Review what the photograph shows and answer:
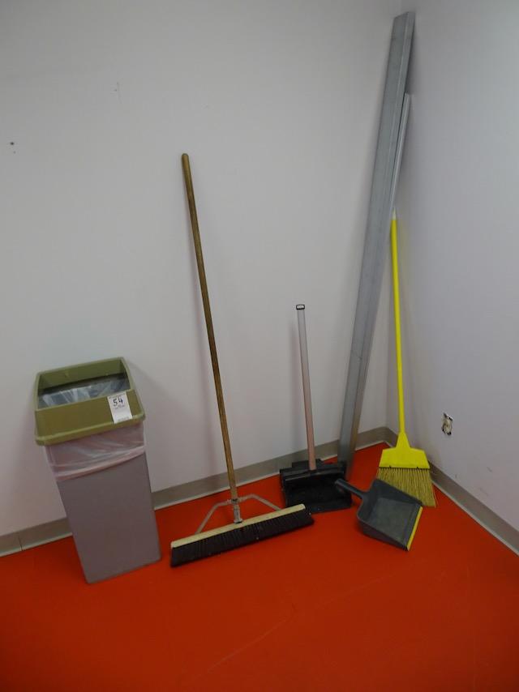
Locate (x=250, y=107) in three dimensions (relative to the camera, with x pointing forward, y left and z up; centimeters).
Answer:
(158, 3, 88)

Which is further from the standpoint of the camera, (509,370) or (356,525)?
(356,525)

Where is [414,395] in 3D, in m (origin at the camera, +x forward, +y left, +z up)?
(2.08, -0.76, -0.24)

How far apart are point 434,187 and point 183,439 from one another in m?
1.51

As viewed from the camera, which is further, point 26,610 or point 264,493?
point 264,493

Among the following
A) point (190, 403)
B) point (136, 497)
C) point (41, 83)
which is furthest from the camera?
point (190, 403)

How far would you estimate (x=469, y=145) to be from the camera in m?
1.51

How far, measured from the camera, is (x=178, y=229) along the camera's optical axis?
164cm

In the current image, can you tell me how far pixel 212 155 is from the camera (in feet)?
5.20

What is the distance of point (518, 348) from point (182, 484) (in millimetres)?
1518

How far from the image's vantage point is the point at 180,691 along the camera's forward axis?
1.29m

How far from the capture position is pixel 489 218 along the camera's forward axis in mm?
1493

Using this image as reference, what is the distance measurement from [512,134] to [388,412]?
1.43 meters

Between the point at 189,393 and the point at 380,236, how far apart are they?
108 centimetres

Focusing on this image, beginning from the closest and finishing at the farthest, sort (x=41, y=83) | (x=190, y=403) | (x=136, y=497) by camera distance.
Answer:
1. (x=41, y=83)
2. (x=136, y=497)
3. (x=190, y=403)

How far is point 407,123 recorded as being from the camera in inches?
68.9

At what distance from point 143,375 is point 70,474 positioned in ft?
1.61

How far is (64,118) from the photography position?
1.40 meters

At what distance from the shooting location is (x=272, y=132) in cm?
164

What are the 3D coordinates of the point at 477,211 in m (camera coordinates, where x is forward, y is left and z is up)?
(1.54, -0.78, 0.48)

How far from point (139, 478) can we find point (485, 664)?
1.25 meters

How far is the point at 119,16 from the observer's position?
4.45 feet
